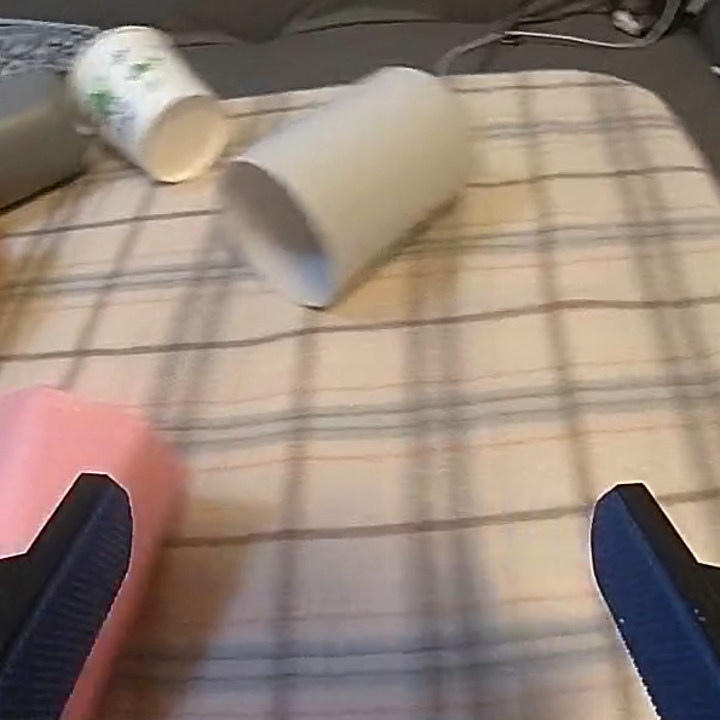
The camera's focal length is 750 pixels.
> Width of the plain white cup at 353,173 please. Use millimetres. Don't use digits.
sixty-six millimetres
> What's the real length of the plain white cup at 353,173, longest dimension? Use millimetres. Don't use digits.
one hundred sixteen millimetres
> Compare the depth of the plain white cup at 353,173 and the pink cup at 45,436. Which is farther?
the plain white cup
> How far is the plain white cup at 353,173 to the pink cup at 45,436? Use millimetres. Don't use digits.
one hundred fifty-two millimetres
